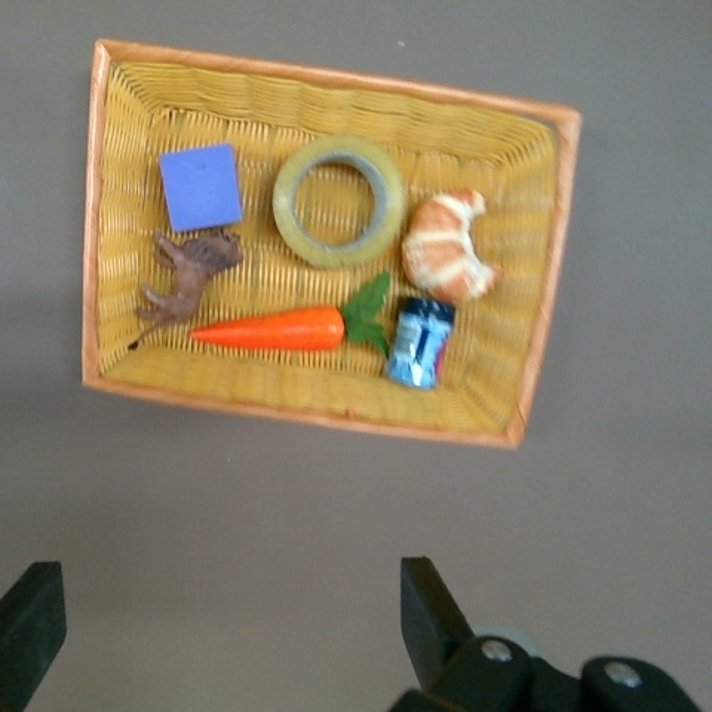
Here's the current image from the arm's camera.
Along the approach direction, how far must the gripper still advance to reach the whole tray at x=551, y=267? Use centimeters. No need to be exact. That'd be 33 cm.
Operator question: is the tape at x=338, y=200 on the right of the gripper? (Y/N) Y
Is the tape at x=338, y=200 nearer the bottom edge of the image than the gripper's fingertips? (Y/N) N.
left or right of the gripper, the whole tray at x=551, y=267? Confirmed: right.
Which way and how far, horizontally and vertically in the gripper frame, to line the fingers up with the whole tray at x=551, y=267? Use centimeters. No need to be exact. Move the gripper 25 cm to the right and 10 cm up.
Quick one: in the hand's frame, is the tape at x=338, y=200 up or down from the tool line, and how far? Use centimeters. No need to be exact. The up/down offset of the tape at x=338, y=200 from the tool axis, in the gripper frame, is 16 cm up.
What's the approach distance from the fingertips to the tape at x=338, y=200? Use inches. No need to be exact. Close to 15 in.
